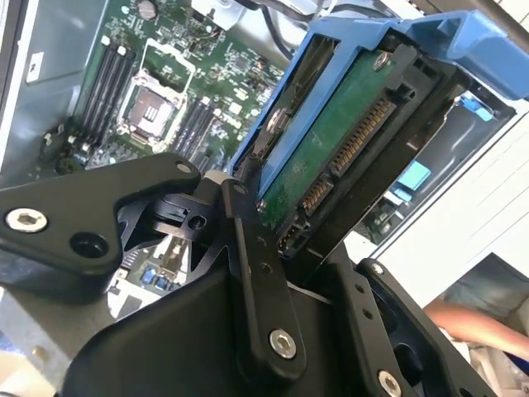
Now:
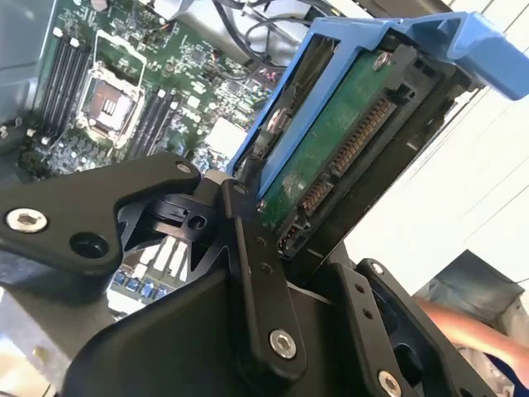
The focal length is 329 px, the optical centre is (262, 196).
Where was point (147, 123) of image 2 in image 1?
[187, 129]
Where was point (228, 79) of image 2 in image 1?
[271, 86]
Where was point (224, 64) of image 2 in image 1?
[268, 71]
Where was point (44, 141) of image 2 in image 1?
[84, 148]
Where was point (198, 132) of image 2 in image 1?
[238, 138]
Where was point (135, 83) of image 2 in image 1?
[179, 90]
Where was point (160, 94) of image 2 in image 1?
[204, 101]
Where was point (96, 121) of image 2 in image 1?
[136, 128]
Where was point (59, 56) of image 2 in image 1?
[103, 64]
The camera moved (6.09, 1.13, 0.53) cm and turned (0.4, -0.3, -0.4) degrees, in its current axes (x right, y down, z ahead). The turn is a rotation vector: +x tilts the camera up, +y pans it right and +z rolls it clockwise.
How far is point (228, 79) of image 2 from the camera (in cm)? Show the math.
In image 1: (271, 86)
Lens distortion: small
With the camera's turn undone = (271, 86) rotated by (-0.4, 0.3, 0.4) degrees = (273, 89)
Shift in x = 273 - 228 = 45 px
Pixels from centre = 273 - 262 = 11 px
Depth = (focal length * move right - pixels from centre * move ahead) / shift = (329 * 6.09 - 11 * 0.53) / 45 = (2003.61 - 5.83) / 45 = 1997.78 / 45 = 44.4 cm
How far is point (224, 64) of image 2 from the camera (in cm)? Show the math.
In image 1: (268, 71)
Lens distortion: small
With the camera's turn undone = (268, 71) rotated by (-0.4, 0.3, 0.4) degrees = (271, 74)
Shift in x = 271 - 224 = 47 px
Pixels from centre = 271 - 262 = 9 px
Depth = (focal length * move right - pixels from centre * move ahead) / shift = (329 * 6.09 - 9 * 0.53) / 47 = (2003.61 - 4.77) / 47 = 1998.84 / 47 = 42.5 cm
